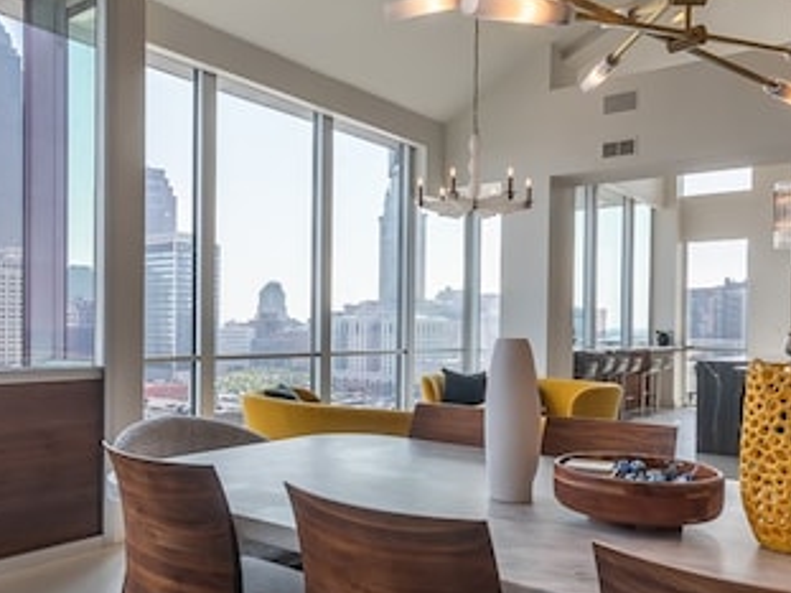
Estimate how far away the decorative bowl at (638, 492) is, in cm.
161.3
